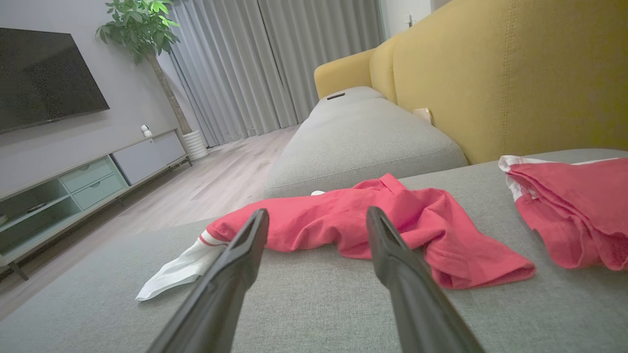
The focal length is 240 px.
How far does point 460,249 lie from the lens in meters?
0.194

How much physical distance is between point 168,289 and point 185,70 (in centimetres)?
427.4

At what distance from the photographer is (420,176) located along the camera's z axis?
1.350 feet

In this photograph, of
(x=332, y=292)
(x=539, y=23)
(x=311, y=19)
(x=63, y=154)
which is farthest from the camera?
(x=311, y=19)

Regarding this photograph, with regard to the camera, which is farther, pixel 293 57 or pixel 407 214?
pixel 293 57

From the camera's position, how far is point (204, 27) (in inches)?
131.23

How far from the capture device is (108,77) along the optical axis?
2.560 metres

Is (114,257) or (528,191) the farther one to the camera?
(114,257)

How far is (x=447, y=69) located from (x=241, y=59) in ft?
11.616

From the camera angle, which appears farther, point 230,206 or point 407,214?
point 230,206

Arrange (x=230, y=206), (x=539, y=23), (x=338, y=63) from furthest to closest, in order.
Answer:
(x=338, y=63)
(x=230, y=206)
(x=539, y=23)

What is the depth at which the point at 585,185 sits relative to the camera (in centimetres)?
20.1

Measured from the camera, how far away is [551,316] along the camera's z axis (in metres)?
0.160

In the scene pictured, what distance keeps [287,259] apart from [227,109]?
4050mm

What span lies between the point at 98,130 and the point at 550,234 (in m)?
3.295

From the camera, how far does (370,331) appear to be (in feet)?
0.609

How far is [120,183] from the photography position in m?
2.118

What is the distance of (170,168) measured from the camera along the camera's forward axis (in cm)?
325.6

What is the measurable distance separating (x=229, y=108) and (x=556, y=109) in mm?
4004

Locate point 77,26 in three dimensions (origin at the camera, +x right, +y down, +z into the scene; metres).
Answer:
(-2.403, -1.737, 2.290)

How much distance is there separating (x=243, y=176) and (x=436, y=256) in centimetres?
197.5

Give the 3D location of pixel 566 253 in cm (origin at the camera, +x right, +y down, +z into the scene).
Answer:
(19.3, 4.3, 17.7)

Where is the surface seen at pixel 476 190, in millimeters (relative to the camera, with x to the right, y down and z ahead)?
(214, -8, 316)
